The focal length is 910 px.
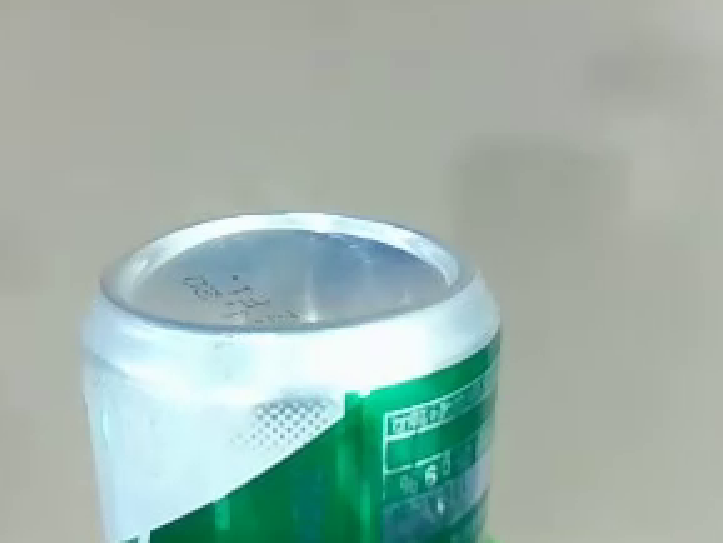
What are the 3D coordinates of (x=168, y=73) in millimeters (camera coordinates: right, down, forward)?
(-66, -69, 307)

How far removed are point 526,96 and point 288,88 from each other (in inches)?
3.16

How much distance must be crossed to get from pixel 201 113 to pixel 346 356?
9.17 inches

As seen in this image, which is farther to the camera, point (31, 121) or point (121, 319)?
point (31, 121)

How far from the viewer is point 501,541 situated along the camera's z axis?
1.079 feet

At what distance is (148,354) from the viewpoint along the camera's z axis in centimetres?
9.5

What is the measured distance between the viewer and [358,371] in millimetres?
91

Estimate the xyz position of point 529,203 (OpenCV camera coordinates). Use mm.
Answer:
(57, -23, 305)

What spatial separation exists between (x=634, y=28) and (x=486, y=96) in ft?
0.183

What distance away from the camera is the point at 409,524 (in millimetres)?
98

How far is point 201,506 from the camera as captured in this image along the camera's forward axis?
0.312 ft

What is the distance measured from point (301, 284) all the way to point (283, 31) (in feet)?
0.687

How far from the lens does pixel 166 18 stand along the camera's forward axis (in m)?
0.303

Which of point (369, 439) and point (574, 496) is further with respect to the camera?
point (574, 496)

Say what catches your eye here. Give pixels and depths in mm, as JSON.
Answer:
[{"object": "green can", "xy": [296, 504], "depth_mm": 93}]

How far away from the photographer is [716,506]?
1.042 ft

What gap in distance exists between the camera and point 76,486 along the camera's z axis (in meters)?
0.340
